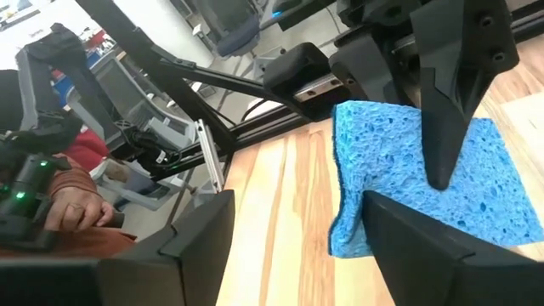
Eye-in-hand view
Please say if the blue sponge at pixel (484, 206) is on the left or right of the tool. Right
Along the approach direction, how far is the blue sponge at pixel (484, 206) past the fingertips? 18 millimeters
